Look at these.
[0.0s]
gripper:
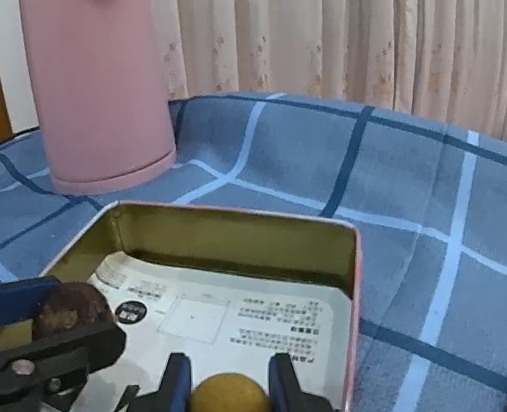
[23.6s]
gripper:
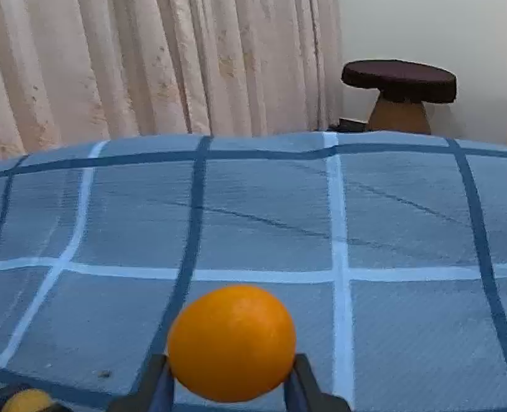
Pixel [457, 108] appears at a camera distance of 207.2 centimetres.
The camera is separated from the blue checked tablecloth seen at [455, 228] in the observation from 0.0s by 26.6 centimetres.
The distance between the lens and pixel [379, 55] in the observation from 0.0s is 123.3 centimetres.
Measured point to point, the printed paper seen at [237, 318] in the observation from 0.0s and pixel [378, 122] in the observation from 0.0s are 23.0 centimetres apart.
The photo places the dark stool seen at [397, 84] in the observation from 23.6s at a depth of 171.4 centimetres.
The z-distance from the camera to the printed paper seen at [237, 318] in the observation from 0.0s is 20.1 centimetres.
